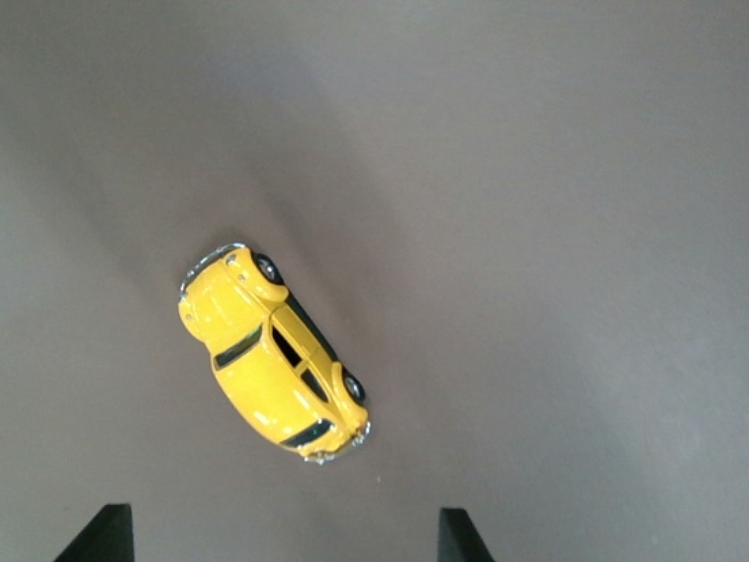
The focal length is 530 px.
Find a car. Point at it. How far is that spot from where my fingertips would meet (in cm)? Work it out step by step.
Where the fingertips would meet: pixel (290, 519), depth ≈ 16.4 cm
Car: pixel (277, 369), depth ≈ 21.6 cm
Ahead = object depth − fingertip depth = 21.6 − 16.4 = 5.2 cm
Right of the fingertips ≈ -0.9 cm
Down from the fingertips ≈ -4.2 cm
Total distance = √(ahead² + right² + down²) = √(5.2² + (-0.9)² + (-4.2)²) = 6.7 cm
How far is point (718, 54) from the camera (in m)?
0.179
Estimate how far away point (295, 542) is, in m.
0.288
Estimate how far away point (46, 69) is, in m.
0.231
